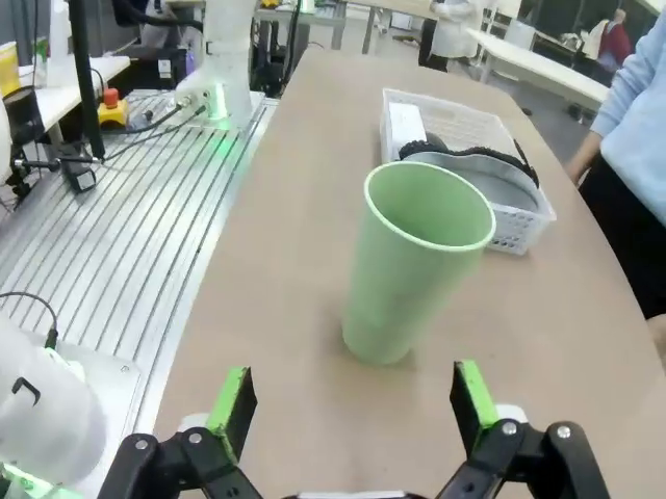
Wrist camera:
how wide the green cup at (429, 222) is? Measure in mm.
76 mm
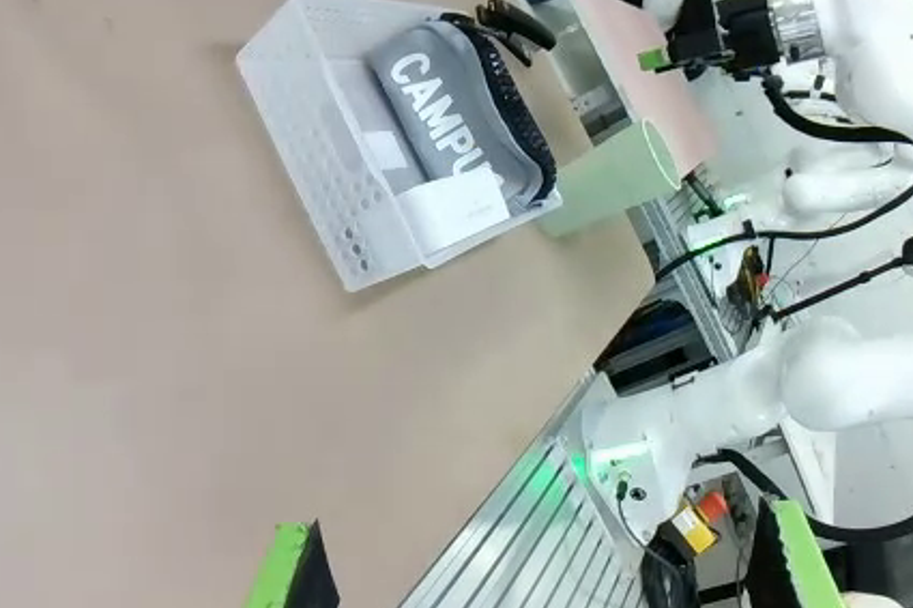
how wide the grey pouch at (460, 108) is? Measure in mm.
105 mm
